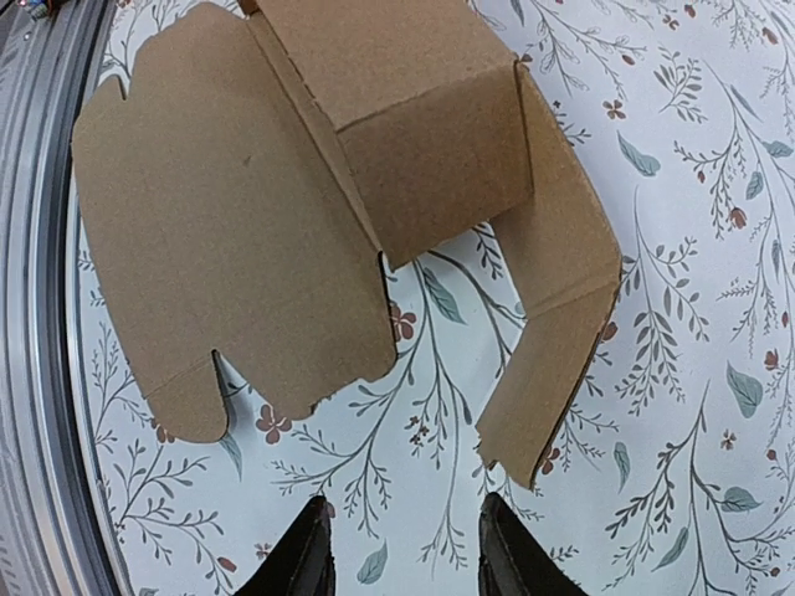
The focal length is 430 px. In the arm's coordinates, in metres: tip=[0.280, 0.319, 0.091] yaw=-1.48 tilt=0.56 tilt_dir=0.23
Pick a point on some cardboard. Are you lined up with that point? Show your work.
Cardboard: at (302, 142)
Spot straight below the gripper: (420, 440)
Offset right in the picture: about -0.054 m
Offset up in the picture: about 0.139 m
Picture right, in the arm's axes = (cos(yaw), sin(yaw)) = (cos(-1.48), sin(-1.48)) = (0.091, -0.996)
Picture up, in the arm's axes = (-sin(yaw), cos(yaw)) = (0.996, 0.091)
Move = offset right * picture right + offset up * picture up = -0.054 * (0.091, -0.996) + 0.139 * (0.996, 0.091) = (0.134, 0.066) m
Target = tip + move = (0.280, 0.319) + (0.134, 0.066) = (0.414, 0.385) m
Distance to move = sqrt(0.134^2 + 0.066^2) = 0.149 m
Lined up (within 0.02 m)? 0.149 >= 0.02, so no
